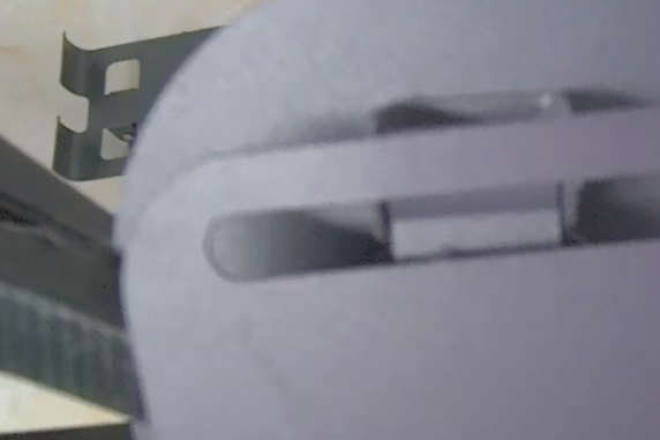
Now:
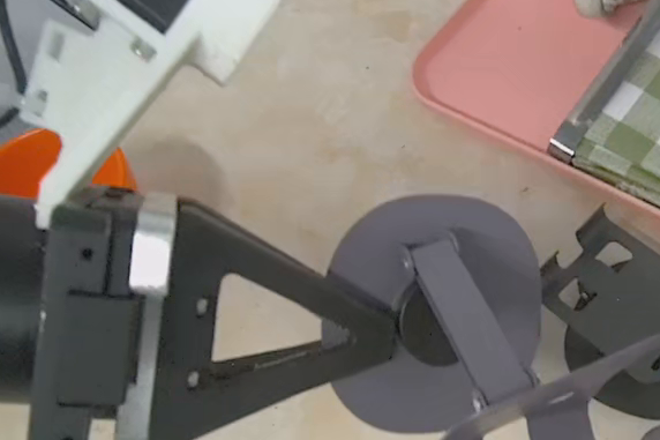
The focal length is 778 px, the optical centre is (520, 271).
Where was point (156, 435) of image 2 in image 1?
moved
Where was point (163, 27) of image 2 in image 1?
moved
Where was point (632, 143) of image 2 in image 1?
out of view
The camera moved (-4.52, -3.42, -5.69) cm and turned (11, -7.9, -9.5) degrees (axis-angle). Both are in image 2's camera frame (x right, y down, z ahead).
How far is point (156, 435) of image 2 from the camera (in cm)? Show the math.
Same point in image 1: it moved, so can't triangulate
Depth ≈ 21.8 cm
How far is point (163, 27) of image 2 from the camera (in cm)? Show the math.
Same point in image 1: it moved, so can't triangulate
Depth ≈ 21.2 cm
